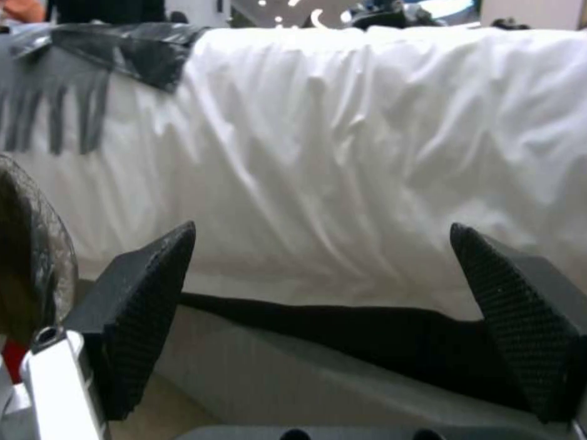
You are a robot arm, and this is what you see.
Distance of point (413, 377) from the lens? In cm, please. 47 centimetres
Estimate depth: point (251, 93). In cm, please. 41 centimetres
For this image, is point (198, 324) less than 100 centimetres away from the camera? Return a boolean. true
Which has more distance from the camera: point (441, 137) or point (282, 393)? point (282, 393)
